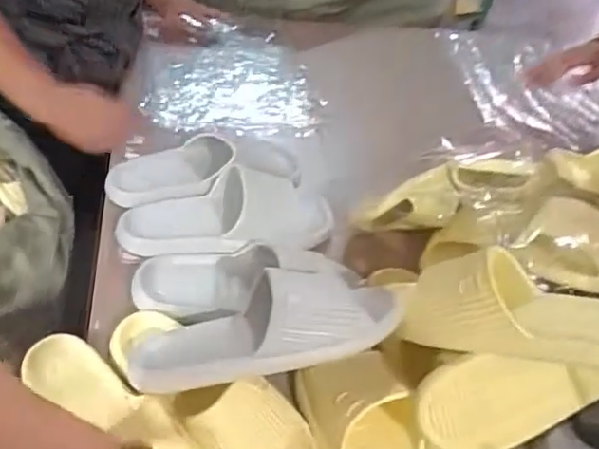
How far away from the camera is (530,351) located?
0.557 metres

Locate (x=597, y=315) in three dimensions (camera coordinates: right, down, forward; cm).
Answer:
(25.2, 7.8, 57.6)

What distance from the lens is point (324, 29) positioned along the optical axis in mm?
1159

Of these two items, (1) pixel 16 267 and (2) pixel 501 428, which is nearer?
(2) pixel 501 428

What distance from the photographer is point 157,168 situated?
76.4 centimetres

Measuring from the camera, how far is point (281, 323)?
1.780ft

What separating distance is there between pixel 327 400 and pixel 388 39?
2.712 ft

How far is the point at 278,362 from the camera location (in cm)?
53.8

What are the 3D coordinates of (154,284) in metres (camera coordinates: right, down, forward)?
(-0.167, 0.068, 0.652)

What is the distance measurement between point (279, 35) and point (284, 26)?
2.4cm

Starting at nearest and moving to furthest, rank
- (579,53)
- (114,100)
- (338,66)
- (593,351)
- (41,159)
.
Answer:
(593,351)
(114,100)
(41,159)
(579,53)
(338,66)

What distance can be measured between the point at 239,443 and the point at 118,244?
0.944 ft

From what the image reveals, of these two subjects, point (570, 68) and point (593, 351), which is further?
point (570, 68)

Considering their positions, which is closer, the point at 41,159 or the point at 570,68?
the point at 41,159

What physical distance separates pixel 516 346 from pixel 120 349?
0.371 m

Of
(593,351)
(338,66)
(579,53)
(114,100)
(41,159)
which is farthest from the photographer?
(338,66)

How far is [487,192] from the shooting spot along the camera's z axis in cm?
71.7

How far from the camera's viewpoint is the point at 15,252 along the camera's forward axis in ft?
2.385

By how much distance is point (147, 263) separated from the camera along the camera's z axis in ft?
2.191

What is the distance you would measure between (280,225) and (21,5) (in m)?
0.535

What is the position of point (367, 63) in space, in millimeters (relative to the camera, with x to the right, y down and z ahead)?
(133, -334, 1240)

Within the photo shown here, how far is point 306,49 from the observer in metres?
1.152

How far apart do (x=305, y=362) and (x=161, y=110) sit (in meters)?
0.531
